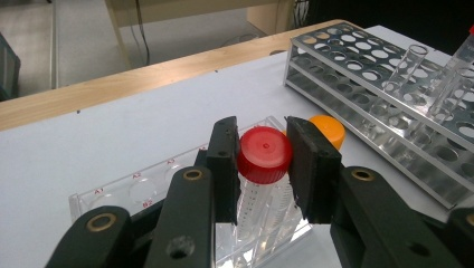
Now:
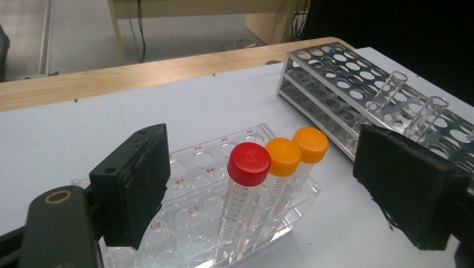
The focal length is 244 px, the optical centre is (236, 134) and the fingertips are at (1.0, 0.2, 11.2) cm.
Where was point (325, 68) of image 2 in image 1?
[333, 51]
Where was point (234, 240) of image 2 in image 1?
[250, 246]
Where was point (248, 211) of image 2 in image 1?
[262, 213]
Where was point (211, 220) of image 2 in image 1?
[221, 227]
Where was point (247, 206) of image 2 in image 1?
[260, 207]
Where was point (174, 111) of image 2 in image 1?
[177, 112]
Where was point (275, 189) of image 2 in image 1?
[289, 187]
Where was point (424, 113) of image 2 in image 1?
[449, 88]
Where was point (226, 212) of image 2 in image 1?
[237, 217]
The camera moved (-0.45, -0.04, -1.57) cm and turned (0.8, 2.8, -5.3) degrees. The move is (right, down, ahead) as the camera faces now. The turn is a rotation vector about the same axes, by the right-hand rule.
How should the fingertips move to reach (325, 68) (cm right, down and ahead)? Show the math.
In image 1: (333, 51)
Lens distortion: small
Without the rotation = (333, 51) rotated by (-0.8, -2.8, 5.3) degrees = (326, 65)
Parallax in y = 65 - 68 = -3 px, too small to triangulate
Estimated depth ≈ 30.7 cm
Right of the camera = (x - centre x) * depth / focal length = (325 - 236) * 30.7 / 244 = 11.2 cm
Down from the camera = (y - centre y) * depth / focal length = (68 - 134) * 30.7 / 244 = -8.3 cm
From the fingertips = (right, down, depth) - fingertips = (11.2, -8.3, 30.7) - (1.0, 0.2, 11.2) = (10.2, -8.5, 19.5) cm
Is that point where the fingertips would close? no
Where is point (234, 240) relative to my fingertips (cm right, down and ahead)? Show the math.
In image 1: (250, 246)
Lens distortion: small
Without the rotation = (250, 246) rotated by (-0.8, -2.8, 5.3) degrees = (228, 250)
Parallax in y = 250 - 240 = 10 px
Pixels from centre = 250 - 134 = 116 px
Depth = (focal length * move down - pixels from centre * move ahead) / parallax = (244 * (-0.04) - 116 * (-1.57)) / 10 = (-9.76 - (-182.12)) / 10 = 172.36 / 10 = 17.2 cm
Right of the camera = (x - centre x) * depth / focal length = (234 - 236) * 17.2 / 244 = -0.1 cm
Down from the camera = (y - centre y) * depth / focal length = (240 - 134) * 17.2 / 244 = 7.5 cm
From the fingertips = (right, down, depth) - fingertips = (-0.1, 7.5, 17.2) - (1.0, 0.2, 11.2) = (-1.1, 7.3, 6.0) cm
Is that point where the fingertips would close? no
